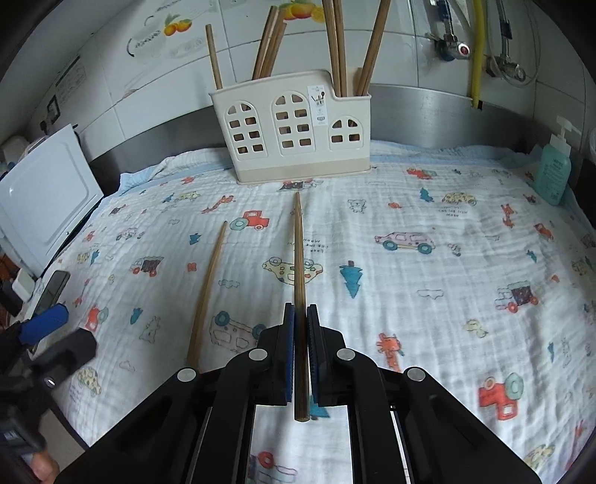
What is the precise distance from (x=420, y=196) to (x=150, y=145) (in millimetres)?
535

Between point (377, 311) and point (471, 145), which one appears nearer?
point (377, 311)

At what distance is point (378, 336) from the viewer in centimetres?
13.8

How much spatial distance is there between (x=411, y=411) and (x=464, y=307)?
0.125 meters

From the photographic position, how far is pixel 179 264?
21.5cm

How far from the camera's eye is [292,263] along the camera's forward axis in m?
0.193

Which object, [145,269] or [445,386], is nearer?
[445,386]

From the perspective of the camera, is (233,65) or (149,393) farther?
(233,65)

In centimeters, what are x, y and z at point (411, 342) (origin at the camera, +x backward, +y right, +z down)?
(-13.0, 7.5, 5.9)

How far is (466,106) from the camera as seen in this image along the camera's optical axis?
0.877ft

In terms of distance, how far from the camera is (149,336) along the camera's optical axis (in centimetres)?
15.9

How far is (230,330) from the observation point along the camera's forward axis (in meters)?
0.156

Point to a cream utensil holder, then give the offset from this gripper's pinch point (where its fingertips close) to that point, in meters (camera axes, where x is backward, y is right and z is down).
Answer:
(294,130), offset (-0.119, -0.005, -0.184)

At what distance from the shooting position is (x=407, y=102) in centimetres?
29.7

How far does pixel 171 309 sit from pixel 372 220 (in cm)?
20.7

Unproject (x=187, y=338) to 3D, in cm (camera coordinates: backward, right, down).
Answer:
(-15.5, -8.5, 6.6)

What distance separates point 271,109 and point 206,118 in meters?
0.213

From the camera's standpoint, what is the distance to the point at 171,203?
312mm

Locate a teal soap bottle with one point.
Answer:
(555,174)
